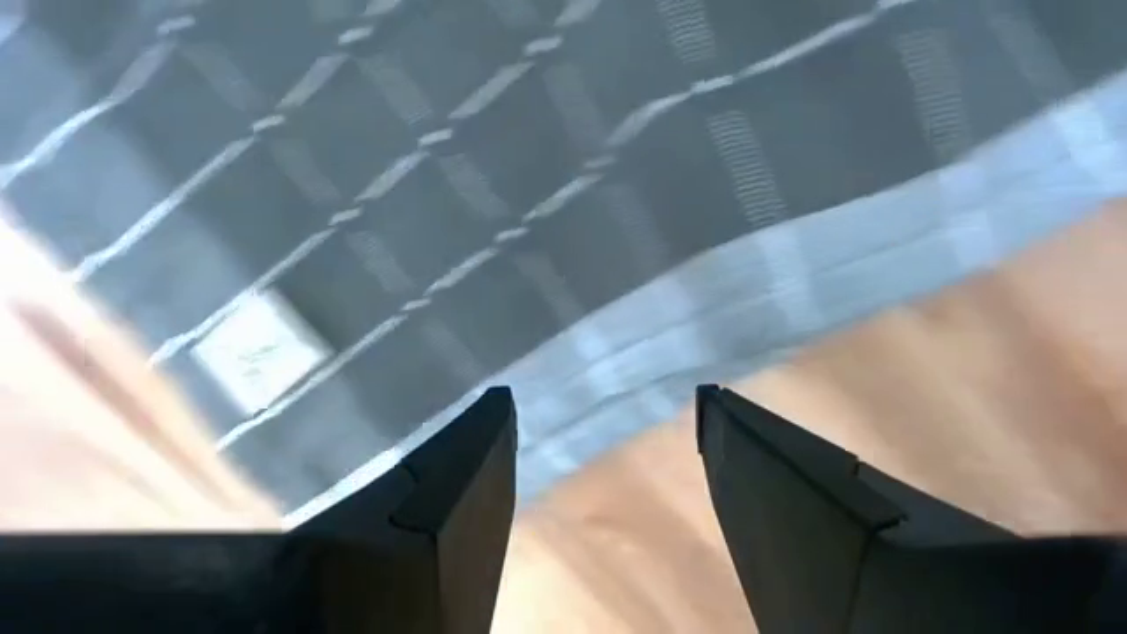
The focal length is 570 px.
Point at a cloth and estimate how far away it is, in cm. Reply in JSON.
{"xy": [566, 196], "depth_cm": 14.6}
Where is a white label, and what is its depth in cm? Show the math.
Position in the image: (259, 351)
Endpoints: (229, 316), (291, 386)
Size in the image = √((291 - 229)² + (386 - 316)²) = 94 px
Physical size ≈ 2.8 cm
Distance = focal length · physical size / size in the image = 570 · 2.8 / 94 = 17.0 cm
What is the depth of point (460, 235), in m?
0.15
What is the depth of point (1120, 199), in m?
0.13
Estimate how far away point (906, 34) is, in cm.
12.4
